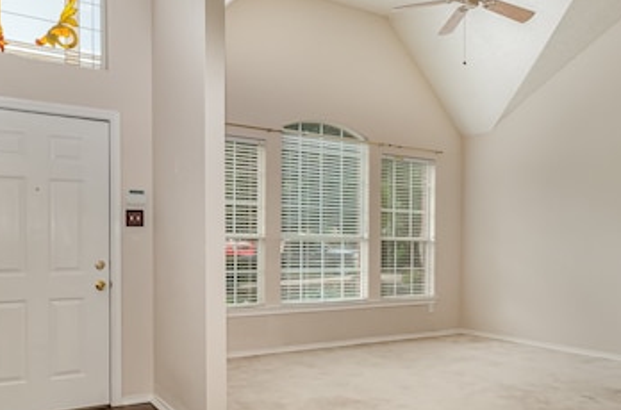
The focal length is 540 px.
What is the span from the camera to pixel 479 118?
23.4 feet

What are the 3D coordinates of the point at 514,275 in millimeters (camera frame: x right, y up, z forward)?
(2563, -898, 6673)

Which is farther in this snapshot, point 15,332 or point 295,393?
point 295,393

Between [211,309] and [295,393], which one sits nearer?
[211,309]

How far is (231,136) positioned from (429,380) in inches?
124

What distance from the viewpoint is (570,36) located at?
5.73 m

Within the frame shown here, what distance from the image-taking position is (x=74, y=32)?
4040mm

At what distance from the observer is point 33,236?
368cm

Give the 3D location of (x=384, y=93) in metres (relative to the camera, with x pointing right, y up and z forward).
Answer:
(0.93, 1.36, 6.92)

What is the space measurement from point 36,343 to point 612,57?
5944 mm

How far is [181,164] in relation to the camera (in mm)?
3569

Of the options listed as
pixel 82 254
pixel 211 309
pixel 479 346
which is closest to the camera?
pixel 211 309

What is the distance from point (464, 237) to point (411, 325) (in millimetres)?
1475

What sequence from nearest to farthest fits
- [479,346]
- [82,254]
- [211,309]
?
[211,309] → [82,254] → [479,346]

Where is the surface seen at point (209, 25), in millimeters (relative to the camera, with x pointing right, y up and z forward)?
(-578, 1016, 3249)

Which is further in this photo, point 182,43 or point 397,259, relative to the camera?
point 397,259

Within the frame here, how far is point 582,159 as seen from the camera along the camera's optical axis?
235 inches

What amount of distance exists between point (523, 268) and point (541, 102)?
1.97 meters

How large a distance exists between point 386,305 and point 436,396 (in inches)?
102

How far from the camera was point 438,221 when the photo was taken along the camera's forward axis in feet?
23.9

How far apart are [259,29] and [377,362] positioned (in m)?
3.77

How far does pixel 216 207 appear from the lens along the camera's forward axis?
10.4 feet

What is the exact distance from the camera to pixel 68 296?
376 centimetres
